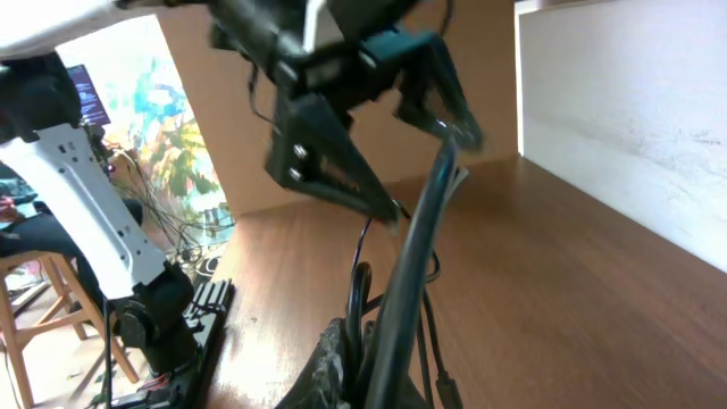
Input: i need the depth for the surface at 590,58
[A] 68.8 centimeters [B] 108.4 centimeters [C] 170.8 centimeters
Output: A
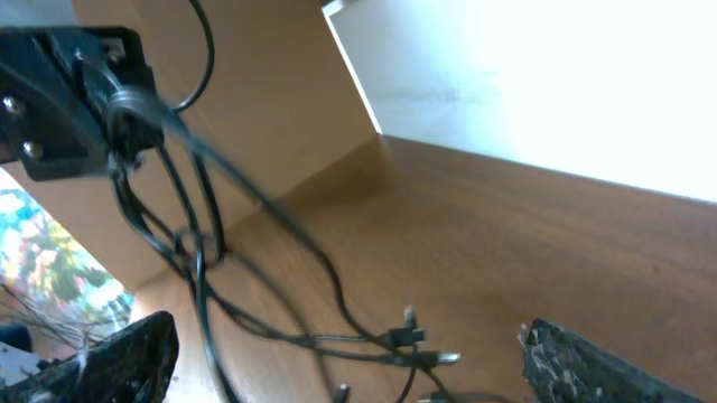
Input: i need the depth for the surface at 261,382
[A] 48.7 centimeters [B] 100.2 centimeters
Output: A
